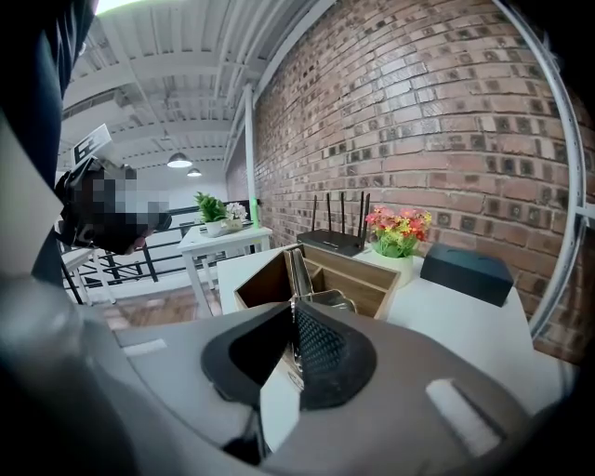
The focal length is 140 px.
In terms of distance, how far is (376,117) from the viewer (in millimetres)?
420

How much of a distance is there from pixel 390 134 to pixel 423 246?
0.427 meters

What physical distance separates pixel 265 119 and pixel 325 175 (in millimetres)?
1210

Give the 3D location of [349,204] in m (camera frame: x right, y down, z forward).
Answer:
(0.255, -0.143, 0.645)

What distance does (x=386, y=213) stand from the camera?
0.261 m

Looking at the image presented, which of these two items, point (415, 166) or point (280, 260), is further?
point (415, 166)

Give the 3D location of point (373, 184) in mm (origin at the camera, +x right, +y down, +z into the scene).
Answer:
(317, -205, 516)

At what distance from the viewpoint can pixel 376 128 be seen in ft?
1.428

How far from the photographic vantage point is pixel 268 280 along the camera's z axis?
9.65 inches

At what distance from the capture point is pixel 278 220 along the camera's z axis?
1393 mm

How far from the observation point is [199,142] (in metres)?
3.126

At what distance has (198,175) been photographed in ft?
11.645

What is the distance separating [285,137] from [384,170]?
87.6 centimetres

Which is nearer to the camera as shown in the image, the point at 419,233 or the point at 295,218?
the point at 419,233

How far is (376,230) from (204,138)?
15.004 feet

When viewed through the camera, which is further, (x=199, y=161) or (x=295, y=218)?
(x=199, y=161)

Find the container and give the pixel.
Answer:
(350, 275)

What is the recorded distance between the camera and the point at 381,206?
294 millimetres
